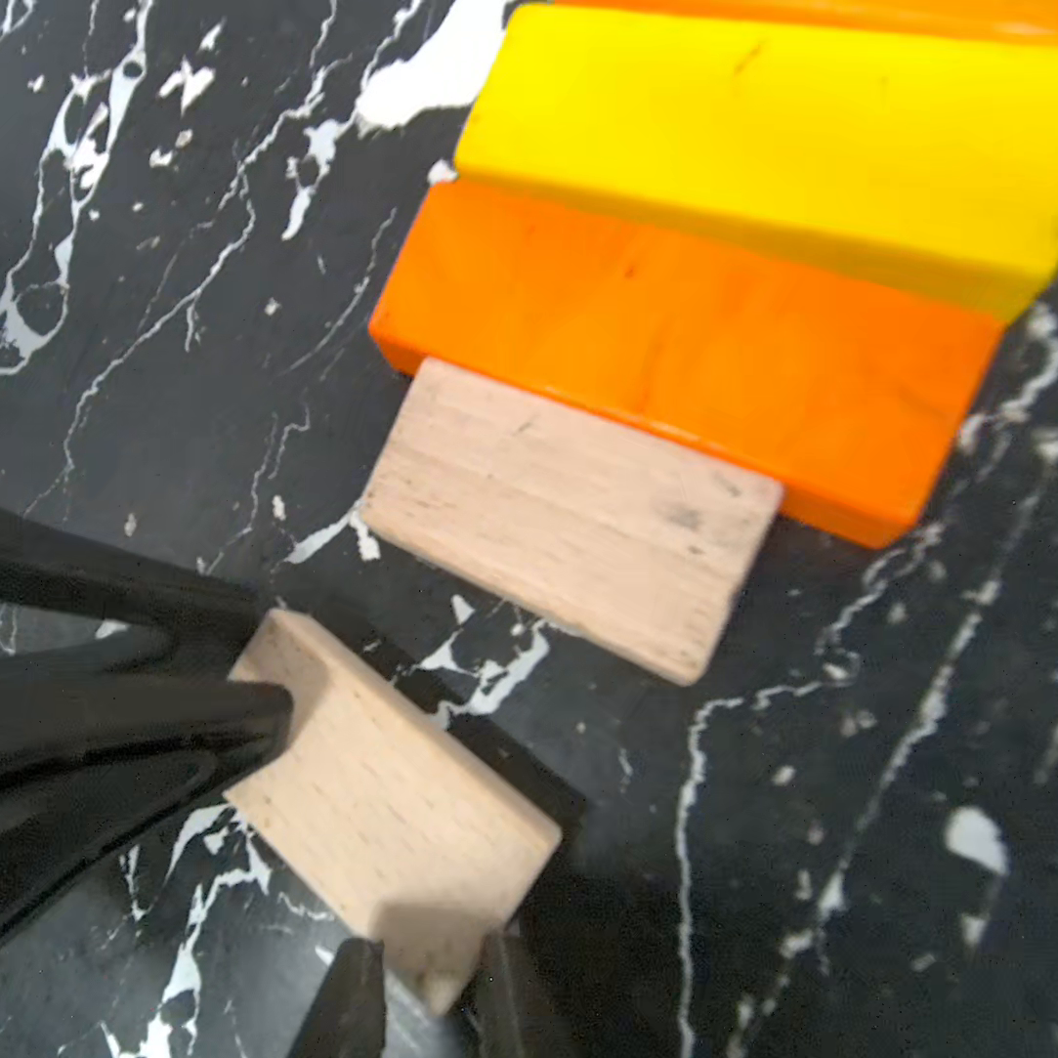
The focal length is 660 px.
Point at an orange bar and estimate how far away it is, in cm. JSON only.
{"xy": [796, 368], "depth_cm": 9.4}
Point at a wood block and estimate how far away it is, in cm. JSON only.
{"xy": [418, 844], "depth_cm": 9.8}
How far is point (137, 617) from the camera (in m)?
0.10
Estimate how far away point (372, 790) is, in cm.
10.1
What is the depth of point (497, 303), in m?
0.11
